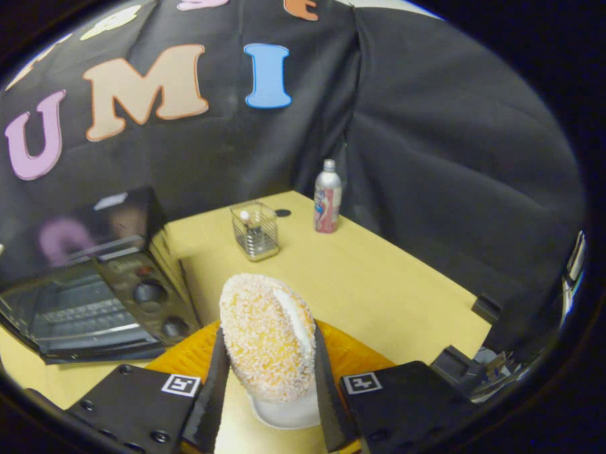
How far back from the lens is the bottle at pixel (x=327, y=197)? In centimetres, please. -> 48.3 cm
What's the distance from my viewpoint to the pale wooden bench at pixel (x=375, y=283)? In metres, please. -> 0.385 m
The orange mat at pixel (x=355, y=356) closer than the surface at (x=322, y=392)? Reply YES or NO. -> NO
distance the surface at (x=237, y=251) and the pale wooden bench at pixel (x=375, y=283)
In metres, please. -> 0.290 m
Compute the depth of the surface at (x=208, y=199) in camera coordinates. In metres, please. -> 0.642 m
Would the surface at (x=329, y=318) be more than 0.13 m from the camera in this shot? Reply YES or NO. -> YES
